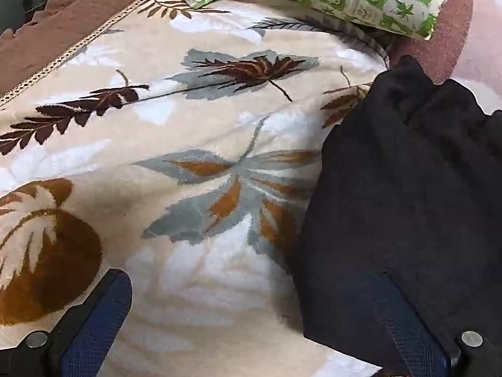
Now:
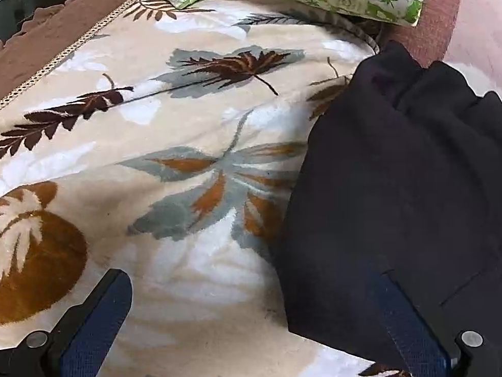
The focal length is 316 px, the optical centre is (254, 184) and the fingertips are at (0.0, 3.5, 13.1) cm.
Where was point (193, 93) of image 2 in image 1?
[208, 95]
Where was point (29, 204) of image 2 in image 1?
[43, 201]
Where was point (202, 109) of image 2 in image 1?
[218, 112]
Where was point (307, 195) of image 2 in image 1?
[322, 204]
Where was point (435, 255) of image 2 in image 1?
[447, 268]
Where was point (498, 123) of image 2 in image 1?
out of view
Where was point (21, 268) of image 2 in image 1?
[34, 267]
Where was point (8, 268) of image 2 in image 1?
[20, 267]
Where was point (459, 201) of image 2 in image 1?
[470, 217]
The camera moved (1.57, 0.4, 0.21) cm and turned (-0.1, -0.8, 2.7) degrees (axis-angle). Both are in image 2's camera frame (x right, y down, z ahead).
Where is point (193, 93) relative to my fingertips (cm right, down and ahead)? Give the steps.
Match in image 1: (208, 95)
Lens distortion: too large to triangulate
Estimated depth: about 30.6 cm
Right of the camera: about -6.2 cm
Down from the camera: about -9.2 cm
From the fingertips = (right, down, depth) - fingertips = (-6.2, -9.2, 30.6) - (0.0, 3.5, 13.1) = (-6.2, -12.7, 17.5) cm
Would the fingertips close on that exact spot? no
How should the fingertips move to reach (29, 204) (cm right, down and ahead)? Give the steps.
Match in image 1: (43, 201)
Lens distortion: too large to triangulate
Estimated depth: about 16.8 cm
Right of the camera: about -14.8 cm
Down from the camera: about 1.3 cm
From the fingertips = (right, down, depth) - fingertips = (-14.8, 1.3, 16.8) - (0.0, 3.5, 13.1) = (-14.8, -2.2, 3.7) cm
Would the fingertips close on that exact spot? no
